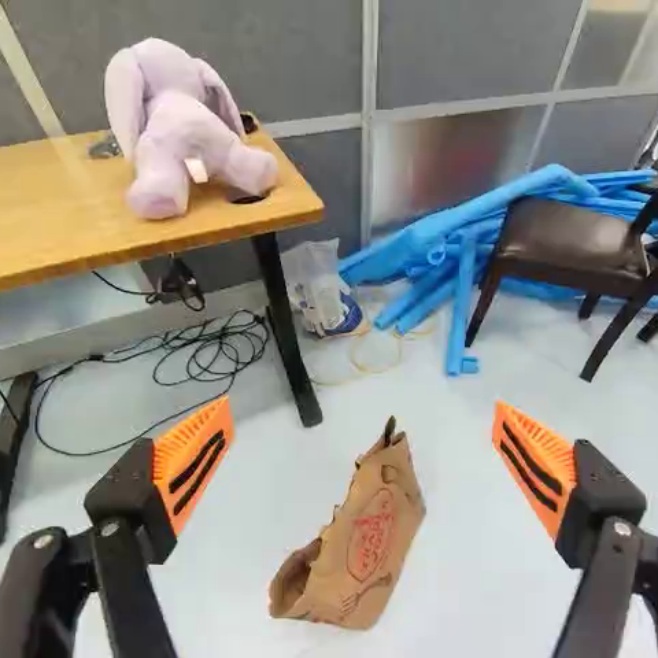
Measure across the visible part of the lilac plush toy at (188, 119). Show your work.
Physical size ≈ 20.1 cm
Edges: (117, 138), (235, 108)
Apparent size = √((235 − 117)² + (138 − 108)²) = 122 px
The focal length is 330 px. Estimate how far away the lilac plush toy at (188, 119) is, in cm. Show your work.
Depth = focal length × physical size ÷ apparent size = 330 × 20.1 ÷ 122 = 54.4 cm
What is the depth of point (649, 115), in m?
1.61
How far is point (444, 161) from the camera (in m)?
1.35
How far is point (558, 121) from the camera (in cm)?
143.2
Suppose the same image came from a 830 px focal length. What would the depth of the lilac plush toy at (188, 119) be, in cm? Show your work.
Depth = focal length × physical size ÷ apparent size = 830 × 20.1 ÷ 122 = 136.7 cm
